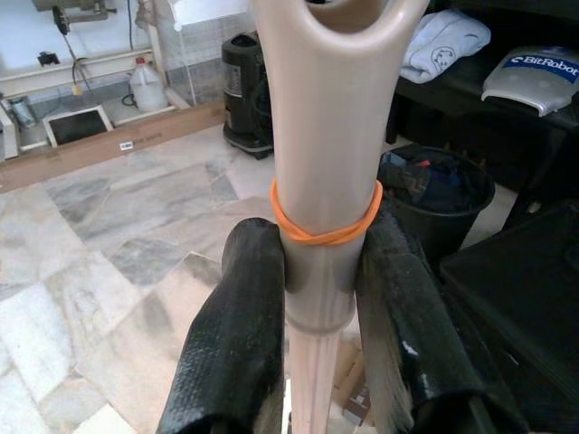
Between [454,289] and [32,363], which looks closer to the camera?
[454,289]

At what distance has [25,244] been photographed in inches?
48.02

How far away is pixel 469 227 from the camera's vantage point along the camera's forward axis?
0.906 m

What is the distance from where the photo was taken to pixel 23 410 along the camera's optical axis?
83.8 centimetres

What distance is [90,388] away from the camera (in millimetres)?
875

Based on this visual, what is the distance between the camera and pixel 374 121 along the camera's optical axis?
0.066 m

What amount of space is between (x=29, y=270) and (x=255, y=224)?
1324 mm

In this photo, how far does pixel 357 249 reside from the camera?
85mm

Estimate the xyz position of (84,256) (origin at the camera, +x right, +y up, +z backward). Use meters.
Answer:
(-0.661, -0.128, -1.170)

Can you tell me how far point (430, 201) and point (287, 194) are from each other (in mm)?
870

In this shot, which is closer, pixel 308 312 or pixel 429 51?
pixel 308 312

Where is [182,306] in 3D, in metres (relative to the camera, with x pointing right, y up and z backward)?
(-0.305, -0.249, -1.020)

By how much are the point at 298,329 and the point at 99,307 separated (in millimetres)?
1081

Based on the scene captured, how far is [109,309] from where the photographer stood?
1.018 m

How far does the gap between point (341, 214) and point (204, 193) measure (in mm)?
1350

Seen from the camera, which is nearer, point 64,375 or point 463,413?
point 463,413

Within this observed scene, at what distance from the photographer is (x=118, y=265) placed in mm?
1135

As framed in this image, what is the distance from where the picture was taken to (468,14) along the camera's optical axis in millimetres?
978

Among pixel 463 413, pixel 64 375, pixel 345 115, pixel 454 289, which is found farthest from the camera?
pixel 64 375

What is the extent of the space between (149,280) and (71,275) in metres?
0.252

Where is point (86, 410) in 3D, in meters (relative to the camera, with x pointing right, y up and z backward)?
(-0.473, -0.447, -0.844)

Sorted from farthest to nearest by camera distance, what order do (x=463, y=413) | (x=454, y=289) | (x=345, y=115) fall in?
1. (x=454, y=289)
2. (x=463, y=413)
3. (x=345, y=115)

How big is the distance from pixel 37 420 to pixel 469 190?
113.8cm
